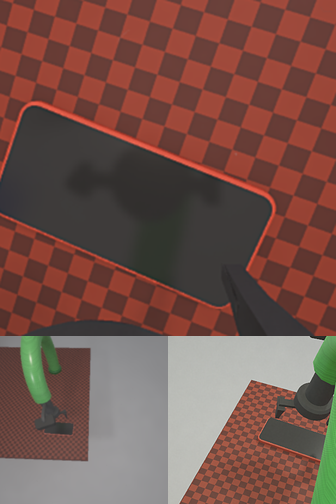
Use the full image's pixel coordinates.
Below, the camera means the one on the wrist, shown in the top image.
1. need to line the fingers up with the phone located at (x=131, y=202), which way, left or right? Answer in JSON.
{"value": "right"}
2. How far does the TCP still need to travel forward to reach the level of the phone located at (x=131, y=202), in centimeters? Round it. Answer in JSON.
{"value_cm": 6}
